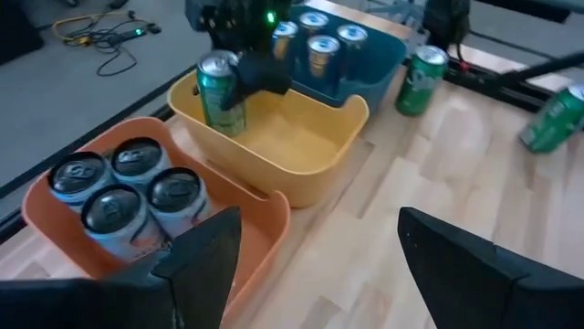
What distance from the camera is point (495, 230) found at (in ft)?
1.482

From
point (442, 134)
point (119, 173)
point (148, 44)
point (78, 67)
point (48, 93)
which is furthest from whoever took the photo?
point (148, 44)

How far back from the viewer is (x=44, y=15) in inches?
93.11

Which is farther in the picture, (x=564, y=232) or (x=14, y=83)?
(x=14, y=83)

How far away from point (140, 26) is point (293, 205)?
2559mm

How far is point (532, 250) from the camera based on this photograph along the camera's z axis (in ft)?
1.425

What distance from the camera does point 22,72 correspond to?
193.6cm

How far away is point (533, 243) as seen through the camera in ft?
1.448

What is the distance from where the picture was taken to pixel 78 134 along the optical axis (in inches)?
64.13

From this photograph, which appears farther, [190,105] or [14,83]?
[14,83]

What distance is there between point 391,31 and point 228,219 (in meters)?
0.854

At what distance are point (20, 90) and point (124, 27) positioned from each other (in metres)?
0.868

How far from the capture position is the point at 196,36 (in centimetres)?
230.7

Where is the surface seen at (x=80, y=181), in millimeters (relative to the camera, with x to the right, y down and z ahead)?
(-212, 14, 290)

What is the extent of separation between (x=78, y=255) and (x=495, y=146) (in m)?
0.684

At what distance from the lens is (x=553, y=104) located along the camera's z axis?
1.630 ft

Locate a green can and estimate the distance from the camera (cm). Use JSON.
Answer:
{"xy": [217, 91], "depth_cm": 39.5}

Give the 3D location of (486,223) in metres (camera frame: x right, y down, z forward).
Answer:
(0.301, 0.088, 0.459)
